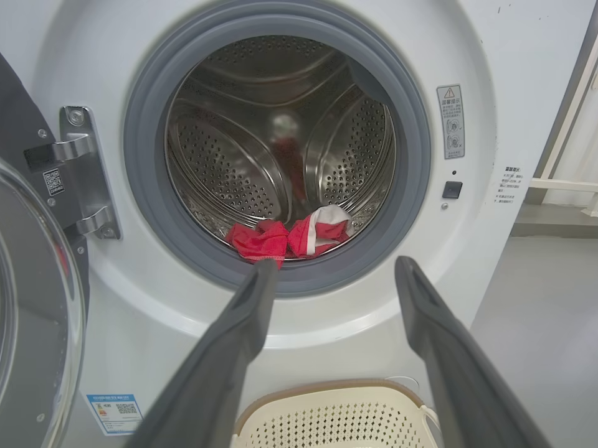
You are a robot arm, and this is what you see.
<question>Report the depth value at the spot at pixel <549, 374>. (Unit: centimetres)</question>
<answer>62.5cm</answer>
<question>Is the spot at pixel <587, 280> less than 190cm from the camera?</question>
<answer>Yes</answer>
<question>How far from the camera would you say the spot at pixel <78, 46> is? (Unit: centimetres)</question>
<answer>26.1cm</answer>
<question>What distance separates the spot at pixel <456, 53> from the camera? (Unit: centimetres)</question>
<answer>27.3cm</answer>
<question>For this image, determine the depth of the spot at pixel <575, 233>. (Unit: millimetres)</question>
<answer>1255mm</answer>
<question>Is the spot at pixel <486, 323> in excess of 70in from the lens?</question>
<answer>No</answer>
